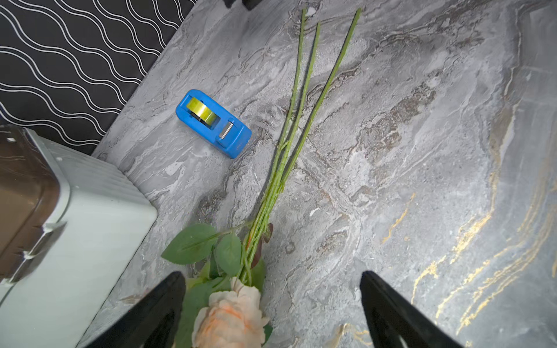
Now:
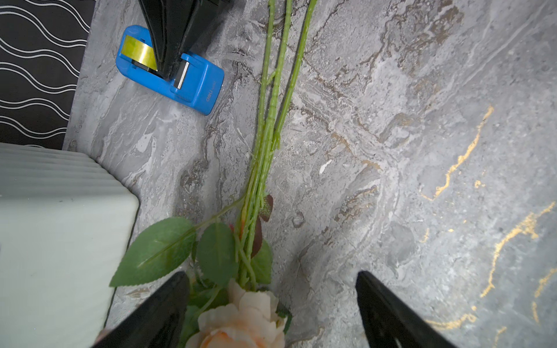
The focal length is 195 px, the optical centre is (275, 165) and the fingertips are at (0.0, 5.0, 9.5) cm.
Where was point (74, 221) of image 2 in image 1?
[115, 218]
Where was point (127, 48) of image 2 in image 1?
[191, 104]
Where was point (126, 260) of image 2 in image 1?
[172, 244]
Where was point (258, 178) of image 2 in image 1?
[265, 210]
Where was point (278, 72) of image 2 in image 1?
[289, 142]
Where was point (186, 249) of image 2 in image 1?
[208, 248]
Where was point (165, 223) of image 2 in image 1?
[198, 227]
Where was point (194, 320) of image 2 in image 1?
[207, 296]
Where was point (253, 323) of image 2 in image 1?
[246, 307]
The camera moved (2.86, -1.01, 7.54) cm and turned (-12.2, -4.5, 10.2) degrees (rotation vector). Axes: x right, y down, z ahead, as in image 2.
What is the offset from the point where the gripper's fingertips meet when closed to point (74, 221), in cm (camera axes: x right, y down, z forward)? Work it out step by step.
Same point in image 1: (115, 218)
Lens distortion: small
With the camera's turn undone = (115, 218) rotated by (12.2, 4.5, -10.2) degrees = (152, 197)
Parallax in x = 152 - 74 = 78 px
Pixels from centre = 152 - 275 = -123 px
Depth = (focal length × move right - pixels from centre × move ahead) / parallax = (195 × 2.86 - (-123) × 7.54) / 78 = (557.7 - (-927.42)) / 78 = 1485.12 / 78 = 19.0 cm
Right of the camera ≈ -19.5 cm
Down from the camera ≈ 5.2 cm
Offset = (right, down, depth) - fingertips = (-19.5, 5.2, 19.0) - (0.0, 5.0, 9.5) = (-19.5, 0.2, 9.5) cm
Would closing now pinch that exact spot? no
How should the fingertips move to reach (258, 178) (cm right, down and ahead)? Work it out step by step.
Same point in image 1: (265, 210)
Lens distortion: small
With the camera's turn undone = (265, 210) rotated by (12.2, 4.5, -10.2) degrees = (285, 168)
Parallax in x = 285 - 258 = 27 px
Pixels from centre = 285 - 275 = 10 px
Depth = (focal length × move right - pixels from centre × move ahead) / parallax = (195 × 2.86 - 10 × 7.54) / 27 = (557.7 - 75.4) / 27 = 482.3 / 27 = 17.9 cm
Right of the camera = (x - centre x) × depth / focal length = (258 - 275) × 17.9 / 195 = -1.6 cm
Down from the camera = (y - centre y) × depth / focal length = (178 - 165) × 17.9 / 195 = 1.2 cm
Offset = (right, down, depth) - fingertips = (-1.6, 1.2, 17.9) - (0.0, 5.0, 9.5) = (-1.6, -3.8, 8.4) cm
Would closing now pinch that exact spot? no
